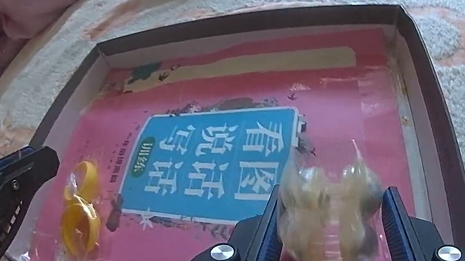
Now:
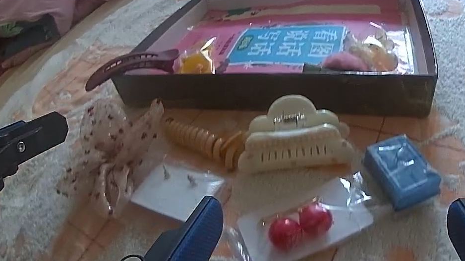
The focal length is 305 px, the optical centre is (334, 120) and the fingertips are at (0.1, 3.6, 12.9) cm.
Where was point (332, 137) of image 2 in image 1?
out of view
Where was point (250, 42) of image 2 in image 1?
[148, 158]
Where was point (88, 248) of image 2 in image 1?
out of view
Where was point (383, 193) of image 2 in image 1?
out of view
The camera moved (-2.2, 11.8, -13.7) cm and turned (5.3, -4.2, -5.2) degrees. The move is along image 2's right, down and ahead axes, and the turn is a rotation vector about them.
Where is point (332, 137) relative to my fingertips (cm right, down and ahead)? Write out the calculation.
Same point in image 1: out of view, so can't triangulate
Depth: about 18.7 cm
Right of the camera = (x - centre x) * depth / focal length = (332 - 334) * 18.7 / 305 = -0.1 cm
Down from the camera = (y - centre y) * depth / focal length = (137 - 120) * 18.7 / 305 = 1.0 cm
Offset = (right, down, depth) - fingertips = (-0.1, 1.0, 18.7) - (0.1, 3.6, 12.9) = (-0.2, -2.6, 5.8) cm
Would the fingertips close on that exact spot? no
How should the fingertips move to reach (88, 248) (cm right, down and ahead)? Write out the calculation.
Same point in image 1: out of view, so can't triangulate
Depth: about 14.4 cm
Right of the camera: about -17.0 cm
Down from the camera: about 8.9 cm
Offset = (right, down, depth) - fingertips = (-17.0, 8.9, 14.4) - (0.1, 3.6, 12.9) = (-17.1, 5.3, 1.5) cm
Would the fingertips close on that exact spot? no
